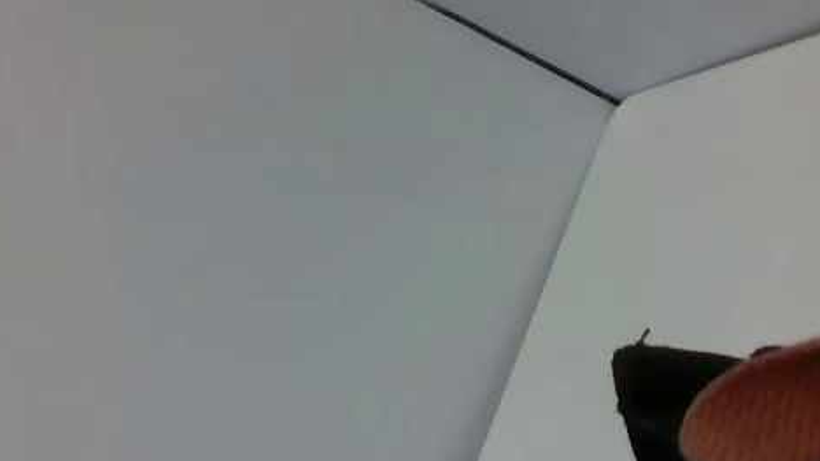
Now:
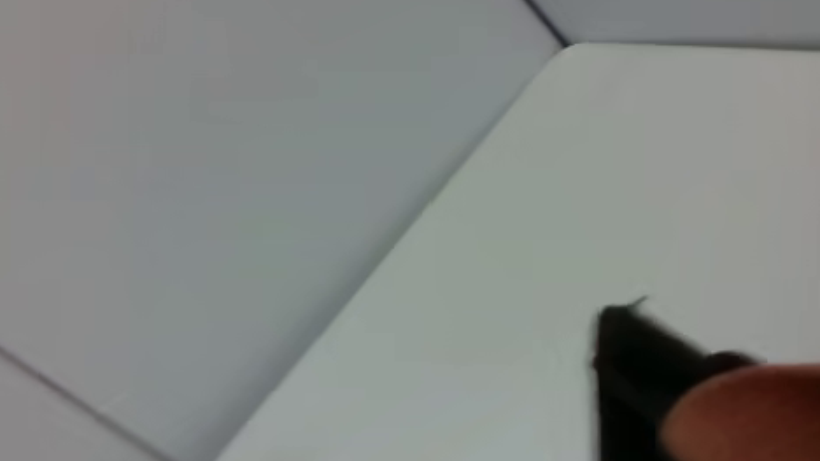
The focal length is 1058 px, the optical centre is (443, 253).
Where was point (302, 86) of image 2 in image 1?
[389, 228]
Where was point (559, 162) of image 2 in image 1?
[642, 213]
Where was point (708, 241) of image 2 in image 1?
[793, 241]
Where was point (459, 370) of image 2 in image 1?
[609, 441]
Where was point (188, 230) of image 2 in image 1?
[331, 391]
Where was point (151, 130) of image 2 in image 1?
[271, 313]
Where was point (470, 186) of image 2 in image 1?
[571, 264]
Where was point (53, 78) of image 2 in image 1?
[174, 298]
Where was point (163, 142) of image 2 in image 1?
[285, 320]
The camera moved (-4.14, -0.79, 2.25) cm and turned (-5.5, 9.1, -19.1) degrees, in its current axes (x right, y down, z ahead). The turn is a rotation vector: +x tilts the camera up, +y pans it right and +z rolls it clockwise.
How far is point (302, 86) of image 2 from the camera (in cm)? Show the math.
Match in image 1: (389, 228)
Lens distortion: small
Corrected for the turn = (389, 228) rotated by (5.5, -9.1, 19.1) degrees = (248, 81)
Parallax in x = 248 − 302 = -54 px
Pixels from centre = 248 − 443 = -195 px
Depth = (focal length × move right − pixels from centre × move ahead) ÷ parallax = (1058 × (-4.14) − (-195) × 2.25) ÷ (-54) = (-4380.12 − (-438.75)) ÷ (-54) = -3941.37 ÷ (-54) = 73.0 cm
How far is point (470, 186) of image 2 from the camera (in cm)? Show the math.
Match in image 1: (571, 264)
Lens distortion: small
Corrected for the turn = (571, 264) rotated by (5.5, -9.1, 19.1) degrees = (412, 178)
Parallax in x = 412 − 470 = -58 px
Pixels from centre = 412 − 443 = -31 px
Depth = (focal length × move right − pixels from centre × move ahead) ÷ parallax = (1058 × (-4.14) − (-31) × 2.25) ÷ (-58) = (-4380.12 − (-69.75)) ÷ (-58) = -4310.37 ÷ (-58) = 74.3 cm
